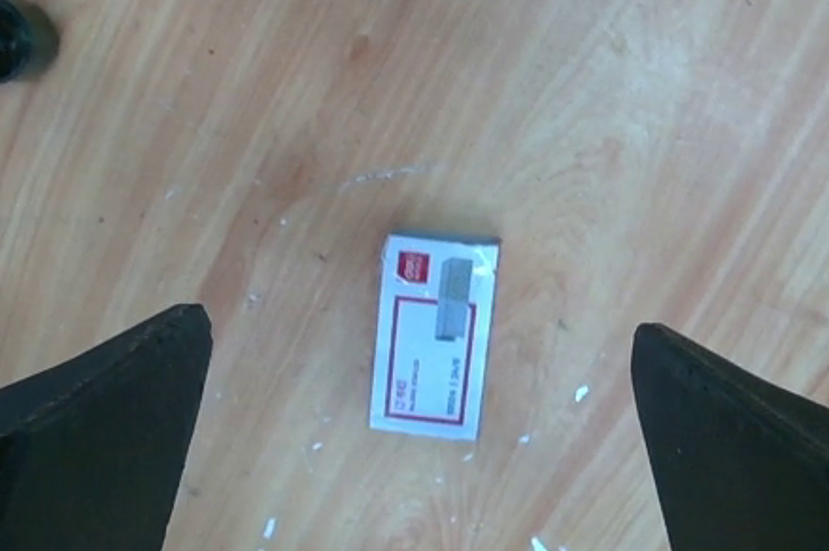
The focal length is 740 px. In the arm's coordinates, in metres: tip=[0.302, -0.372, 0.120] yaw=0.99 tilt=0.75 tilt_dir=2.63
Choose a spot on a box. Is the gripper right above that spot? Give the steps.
Box: at (439, 282)
Spot straight below the gripper: (438, 259)
Offset right in the image: about 0.001 m
Offset up in the image: about -0.007 m
Image right, in the arm's axes = (cos(yaw), sin(yaw)) = (cos(0.99), sin(0.99)) = (0.549, 0.836)
Image up, in the arm's axes = (-sin(yaw), cos(yaw)) = (-0.836, 0.549)
Move = offset right * image right + offset up * image up = 0.001 * (0.549, 0.836) + (-0.007) * (-0.836, 0.549) = (0.006, -0.003) m
Target = tip + move = (0.302, -0.372) + (0.006, -0.003) = (0.308, -0.375) m
Distance to move = sqrt(0.006^2 + (-0.003)^2) = 0.007 m
Lined up (within 0.02 m)? 0.007 < 0.02, so yes
